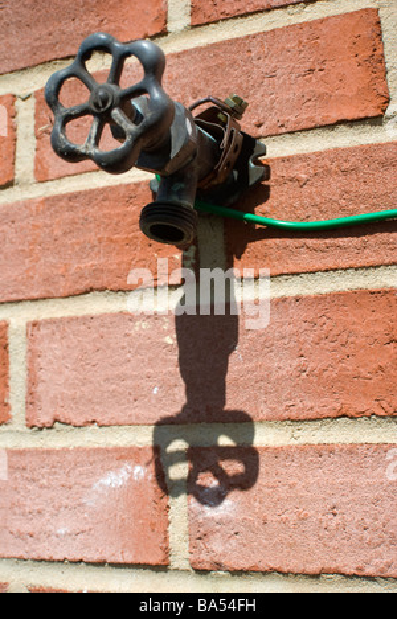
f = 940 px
I need the actual distance from the metal valve handle @ [113, 105] to the red brick @ [269, 81], not the on-screen one. Answer in cm.
12.1 cm
How far does the camera sit from the metal valve handle @ [113, 105], in cm?
42.4 cm
Guess how far the outdoor faucet @ [159, 136] is from the lens. Answer in cm.
43.9 cm
What's the distance from my viewpoint to the red brick @ [269, 81], in cm?
51.1 cm
What depth would a depth sensor at the camera report for point [28, 72], in cm?
57.1 cm
What's the distance to point [70, 521] from the camera position, in cm?
50.8 cm
Can you tell how far point [340, 258] is from the camera, in cm?
48.3 cm
Measure the straight-line distance from point [262, 48] to the outdoor faucet @ [159, 136]. Answer in cm.
11.2 cm
